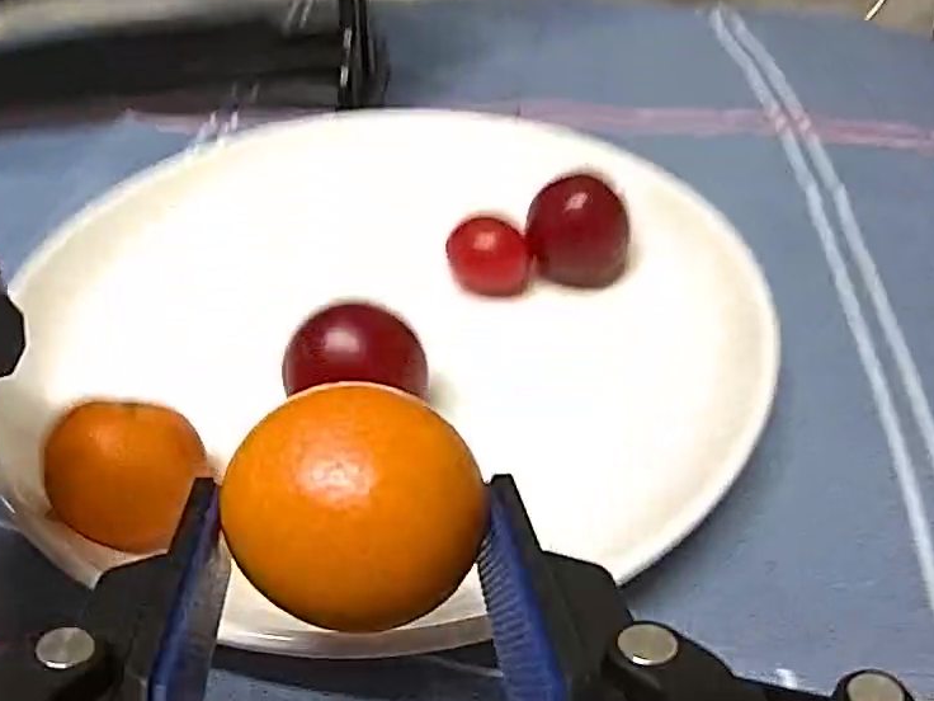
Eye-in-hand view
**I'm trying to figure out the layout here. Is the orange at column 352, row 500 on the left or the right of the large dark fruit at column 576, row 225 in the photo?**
left

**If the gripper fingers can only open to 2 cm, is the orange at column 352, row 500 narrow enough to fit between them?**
No

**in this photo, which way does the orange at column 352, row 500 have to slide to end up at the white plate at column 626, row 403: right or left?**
right

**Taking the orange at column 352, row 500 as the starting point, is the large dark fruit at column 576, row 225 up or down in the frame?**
up

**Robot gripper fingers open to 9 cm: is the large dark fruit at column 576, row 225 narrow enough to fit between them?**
Yes

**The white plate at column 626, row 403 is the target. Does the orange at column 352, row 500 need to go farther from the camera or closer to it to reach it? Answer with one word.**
farther

